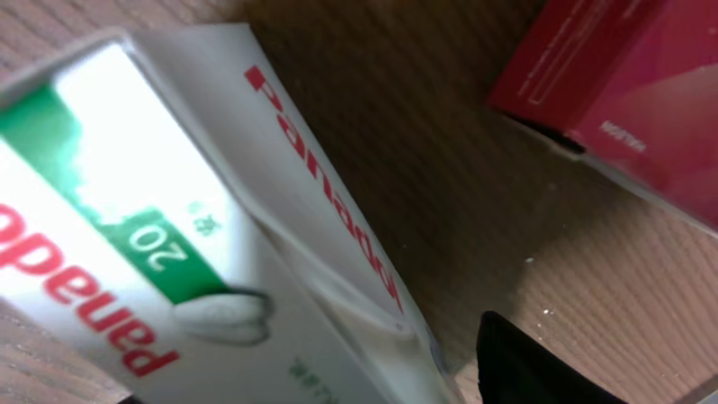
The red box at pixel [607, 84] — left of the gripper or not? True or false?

false

